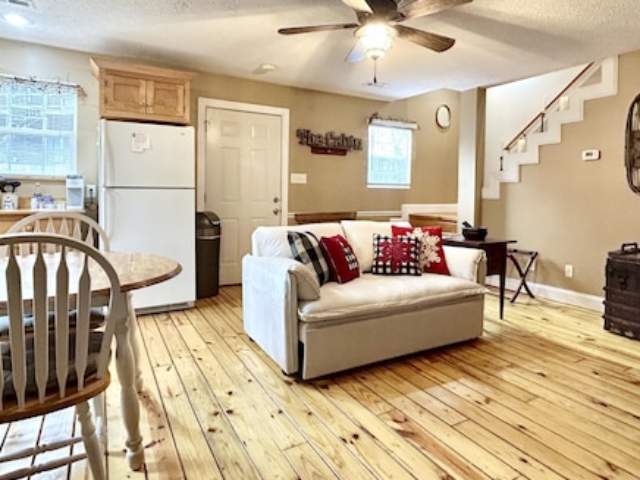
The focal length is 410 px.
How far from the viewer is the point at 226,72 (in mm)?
4439

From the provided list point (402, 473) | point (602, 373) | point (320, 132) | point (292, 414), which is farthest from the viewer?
point (320, 132)

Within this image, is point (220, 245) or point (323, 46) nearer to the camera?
point (323, 46)

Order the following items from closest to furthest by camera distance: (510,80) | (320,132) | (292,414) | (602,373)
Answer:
(292,414) < (602,373) < (510,80) < (320,132)

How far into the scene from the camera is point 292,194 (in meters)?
5.15

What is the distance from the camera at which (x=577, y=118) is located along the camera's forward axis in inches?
151

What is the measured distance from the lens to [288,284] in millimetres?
2462

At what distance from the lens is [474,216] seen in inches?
187

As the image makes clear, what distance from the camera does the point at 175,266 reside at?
192 centimetres

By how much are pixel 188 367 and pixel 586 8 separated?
11.6 feet

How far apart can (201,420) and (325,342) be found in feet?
2.49

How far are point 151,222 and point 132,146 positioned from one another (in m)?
0.69

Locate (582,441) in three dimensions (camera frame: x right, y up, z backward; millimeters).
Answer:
(1210, -917, -1942)

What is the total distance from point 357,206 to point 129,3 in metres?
3.58

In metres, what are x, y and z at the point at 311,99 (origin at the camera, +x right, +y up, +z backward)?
(-0.10, 1.80, -5.09)

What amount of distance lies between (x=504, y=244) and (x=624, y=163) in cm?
128

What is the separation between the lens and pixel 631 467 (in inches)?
69.3

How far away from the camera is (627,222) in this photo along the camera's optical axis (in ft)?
11.7

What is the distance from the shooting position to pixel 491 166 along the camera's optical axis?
475 cm

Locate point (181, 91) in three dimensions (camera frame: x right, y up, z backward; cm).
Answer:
(-132, 142, -387)

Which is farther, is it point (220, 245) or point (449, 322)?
point (220, 245)

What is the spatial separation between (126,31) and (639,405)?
170 inches
